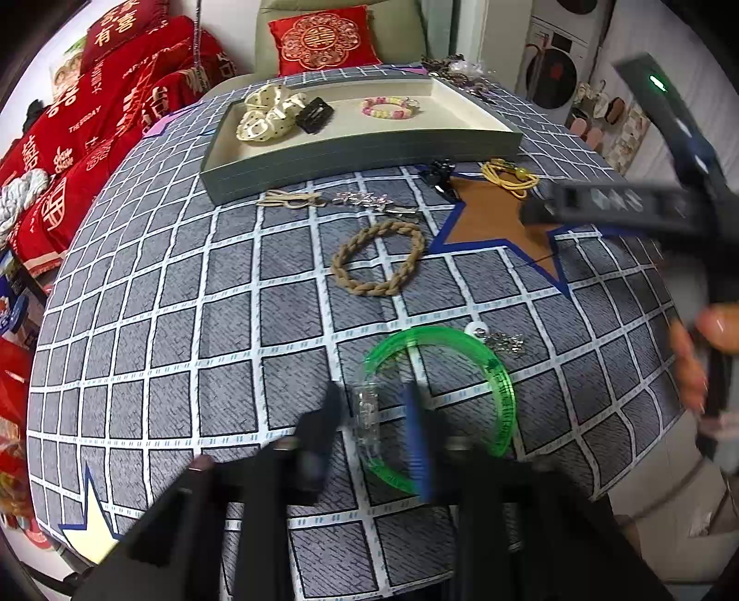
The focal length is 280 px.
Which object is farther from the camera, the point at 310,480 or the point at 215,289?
the point at 215,289

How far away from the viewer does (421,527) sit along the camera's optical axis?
0.326 ft

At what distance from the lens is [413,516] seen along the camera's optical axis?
10.2 centimetres

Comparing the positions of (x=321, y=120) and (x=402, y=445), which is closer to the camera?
(x=402, y=445)

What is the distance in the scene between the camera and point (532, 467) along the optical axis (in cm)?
6.5

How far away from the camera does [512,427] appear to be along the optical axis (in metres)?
0.113

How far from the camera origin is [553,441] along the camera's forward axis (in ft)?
0.380

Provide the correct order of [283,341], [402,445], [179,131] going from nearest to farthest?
1. [402,445]
2. [283,341]
3. [179,131]

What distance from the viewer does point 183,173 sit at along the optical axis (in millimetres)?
235

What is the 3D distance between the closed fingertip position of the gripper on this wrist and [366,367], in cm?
1.3

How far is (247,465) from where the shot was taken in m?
0.068

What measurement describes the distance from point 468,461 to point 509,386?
0.059m

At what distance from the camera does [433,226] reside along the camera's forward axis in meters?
0.183

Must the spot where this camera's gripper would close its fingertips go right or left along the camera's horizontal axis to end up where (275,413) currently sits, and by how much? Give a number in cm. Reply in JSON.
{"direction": "left", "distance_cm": 4.6}

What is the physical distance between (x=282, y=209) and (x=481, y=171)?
0.175 m

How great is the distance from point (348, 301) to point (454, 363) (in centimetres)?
6.4

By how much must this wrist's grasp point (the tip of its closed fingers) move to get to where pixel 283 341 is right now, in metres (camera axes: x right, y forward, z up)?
(-0.046, 0.012, 0.022)

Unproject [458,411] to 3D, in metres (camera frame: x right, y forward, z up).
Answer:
(0.040, 0.124, -0.045)

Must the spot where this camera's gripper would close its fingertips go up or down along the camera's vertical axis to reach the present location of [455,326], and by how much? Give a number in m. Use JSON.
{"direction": "up", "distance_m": 0.029}

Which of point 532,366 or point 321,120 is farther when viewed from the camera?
point 321,120

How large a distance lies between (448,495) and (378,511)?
0.188 ft

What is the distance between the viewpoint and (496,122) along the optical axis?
0.769ft

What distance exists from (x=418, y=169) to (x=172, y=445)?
263 millimetres

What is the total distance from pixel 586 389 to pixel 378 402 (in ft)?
0.400

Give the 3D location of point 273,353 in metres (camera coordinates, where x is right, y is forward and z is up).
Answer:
(-0.051, 0.138, -0.019)

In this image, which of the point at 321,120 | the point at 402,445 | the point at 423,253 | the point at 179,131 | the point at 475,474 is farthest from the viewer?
the point at 179,131

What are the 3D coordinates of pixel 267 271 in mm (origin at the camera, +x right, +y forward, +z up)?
(-64, 163, 27)
